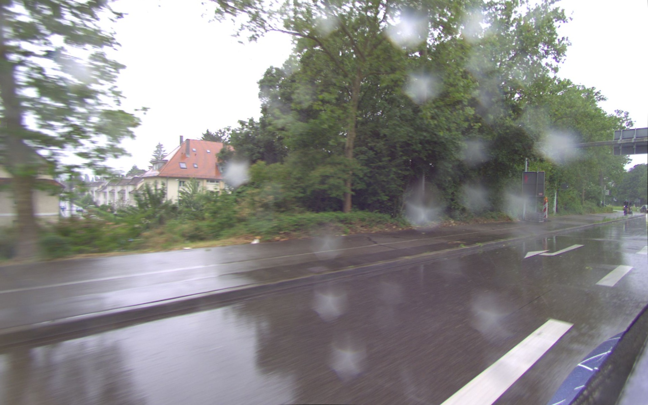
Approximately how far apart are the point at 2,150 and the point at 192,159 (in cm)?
4938

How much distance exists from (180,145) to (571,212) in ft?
174

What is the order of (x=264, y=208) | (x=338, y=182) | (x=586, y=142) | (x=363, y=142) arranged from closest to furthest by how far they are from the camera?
(x=264, y=208) → (x=338, y=182) → (x=363, y=142) → (x=586, y=142)

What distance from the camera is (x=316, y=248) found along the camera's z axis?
8.69 m

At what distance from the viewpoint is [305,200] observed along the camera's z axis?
13.4m

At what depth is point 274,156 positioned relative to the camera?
72.6 ft

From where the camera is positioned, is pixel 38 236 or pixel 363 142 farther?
pixel 363 142

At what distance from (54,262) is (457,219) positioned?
16.6 metres

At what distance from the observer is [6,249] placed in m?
7.67

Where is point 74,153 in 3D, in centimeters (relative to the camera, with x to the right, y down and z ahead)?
(-549, -98, 751)

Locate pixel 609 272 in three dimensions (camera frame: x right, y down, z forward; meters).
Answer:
(6.16, 1.50, 7.12)

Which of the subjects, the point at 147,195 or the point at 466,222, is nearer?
the point at 466,222

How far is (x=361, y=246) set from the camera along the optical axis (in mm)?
9352

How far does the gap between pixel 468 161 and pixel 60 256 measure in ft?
57.7

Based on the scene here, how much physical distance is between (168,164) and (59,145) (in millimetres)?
46604

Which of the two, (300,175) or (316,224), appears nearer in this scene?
(316,224)

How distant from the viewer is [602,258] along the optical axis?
877 cm

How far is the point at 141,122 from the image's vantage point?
24.4 ft

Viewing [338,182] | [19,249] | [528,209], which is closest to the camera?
[19,249]

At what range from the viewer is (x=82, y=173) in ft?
26.8

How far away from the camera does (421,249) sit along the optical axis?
904 cm

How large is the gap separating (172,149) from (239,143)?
39.5 metres

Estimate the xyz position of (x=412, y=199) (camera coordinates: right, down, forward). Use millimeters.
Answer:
(4657, 39, 16750)
